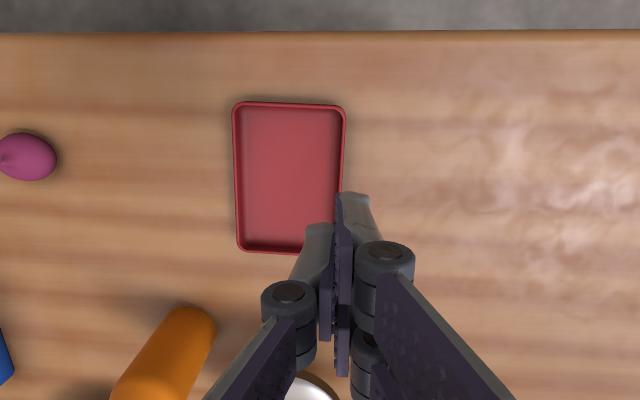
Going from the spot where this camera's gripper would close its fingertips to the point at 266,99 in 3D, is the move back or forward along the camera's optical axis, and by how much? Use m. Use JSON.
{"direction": "forward", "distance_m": 0.155}

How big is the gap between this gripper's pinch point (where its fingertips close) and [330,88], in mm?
186

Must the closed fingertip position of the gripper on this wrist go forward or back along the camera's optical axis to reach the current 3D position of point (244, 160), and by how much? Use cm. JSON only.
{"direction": "forward", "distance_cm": 16.8}

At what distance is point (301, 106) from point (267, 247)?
0.129m

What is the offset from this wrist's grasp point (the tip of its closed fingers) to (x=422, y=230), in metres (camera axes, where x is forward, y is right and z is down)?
(0.184, 0.086, 0.005)

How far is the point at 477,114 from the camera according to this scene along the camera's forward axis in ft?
0.910

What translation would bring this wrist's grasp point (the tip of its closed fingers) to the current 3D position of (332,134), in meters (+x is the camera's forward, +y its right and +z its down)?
(0.158, 0.004, -0.077)

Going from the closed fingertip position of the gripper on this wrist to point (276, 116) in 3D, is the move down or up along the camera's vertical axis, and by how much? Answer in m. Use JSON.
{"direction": "up", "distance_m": 0.091}

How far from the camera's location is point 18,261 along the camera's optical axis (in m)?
0.348

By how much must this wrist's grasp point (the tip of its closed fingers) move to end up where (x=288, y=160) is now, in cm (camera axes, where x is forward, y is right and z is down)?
(16.7, -3.3, -5.6)

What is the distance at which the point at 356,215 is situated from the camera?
0.360 ft

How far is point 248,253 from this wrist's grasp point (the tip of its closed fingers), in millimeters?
216

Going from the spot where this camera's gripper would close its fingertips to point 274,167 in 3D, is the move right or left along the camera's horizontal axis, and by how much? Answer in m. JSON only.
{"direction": "left", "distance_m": 0.045}

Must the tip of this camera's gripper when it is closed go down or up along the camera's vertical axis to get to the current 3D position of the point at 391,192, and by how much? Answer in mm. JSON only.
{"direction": "up", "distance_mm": 29}

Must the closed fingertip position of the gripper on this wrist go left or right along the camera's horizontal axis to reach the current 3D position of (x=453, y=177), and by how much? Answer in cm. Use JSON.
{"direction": "right", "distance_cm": 10.7}

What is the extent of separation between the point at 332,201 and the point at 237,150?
9.1 centimetres

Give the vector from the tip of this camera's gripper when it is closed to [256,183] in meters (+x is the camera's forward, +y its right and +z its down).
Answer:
(0.175, -0.061, -0.037)

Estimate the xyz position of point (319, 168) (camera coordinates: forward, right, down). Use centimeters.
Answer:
(29.6, 0.0, -2.7)

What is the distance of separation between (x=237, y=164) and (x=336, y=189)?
0.086 meters

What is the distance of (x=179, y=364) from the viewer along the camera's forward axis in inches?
11.39
